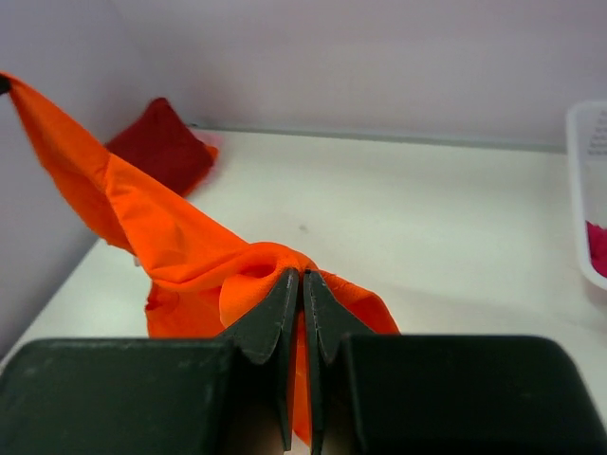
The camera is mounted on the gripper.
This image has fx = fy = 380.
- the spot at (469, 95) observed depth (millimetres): 681
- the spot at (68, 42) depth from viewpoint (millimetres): 766
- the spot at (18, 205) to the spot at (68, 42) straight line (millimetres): 351
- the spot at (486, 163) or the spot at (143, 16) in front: spot at (486, 163)
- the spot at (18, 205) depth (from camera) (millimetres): 732
